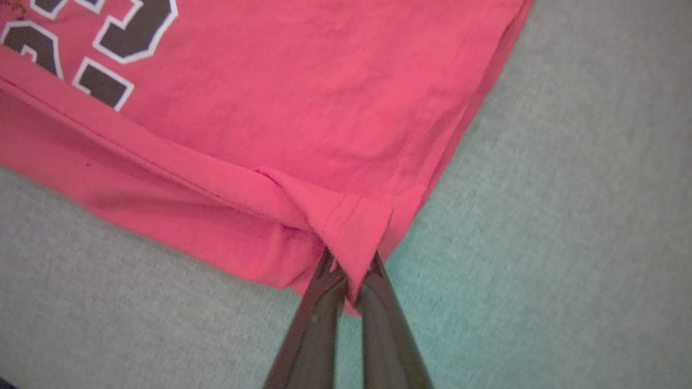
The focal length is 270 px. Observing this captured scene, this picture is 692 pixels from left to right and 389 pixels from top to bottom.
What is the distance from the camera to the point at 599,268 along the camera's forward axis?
13.6 centimetres

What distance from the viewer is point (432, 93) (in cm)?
12.0

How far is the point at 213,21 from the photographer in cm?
12.0

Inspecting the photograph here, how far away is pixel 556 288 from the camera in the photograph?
0.135 meters

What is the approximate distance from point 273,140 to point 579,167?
156 mm

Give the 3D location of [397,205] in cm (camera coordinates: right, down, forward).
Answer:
(2.3, -0.5, 12.1)

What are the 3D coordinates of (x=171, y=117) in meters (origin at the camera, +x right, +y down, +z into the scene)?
(-0.081, -0.046, 0.121)

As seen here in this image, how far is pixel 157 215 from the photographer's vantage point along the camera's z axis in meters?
0.123

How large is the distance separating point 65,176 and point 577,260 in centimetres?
25.5

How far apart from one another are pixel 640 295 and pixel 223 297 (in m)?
0.221

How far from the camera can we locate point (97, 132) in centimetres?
10.8

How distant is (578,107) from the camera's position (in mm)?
136

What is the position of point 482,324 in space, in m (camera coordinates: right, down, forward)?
(0.069, 0.055, 0.134)

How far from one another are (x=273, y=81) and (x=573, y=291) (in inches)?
7.22

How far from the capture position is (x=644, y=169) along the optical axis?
13.8 centimetres

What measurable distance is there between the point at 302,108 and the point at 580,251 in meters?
0.158

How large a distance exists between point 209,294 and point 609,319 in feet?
0.686

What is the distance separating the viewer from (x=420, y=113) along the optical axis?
0.121 m
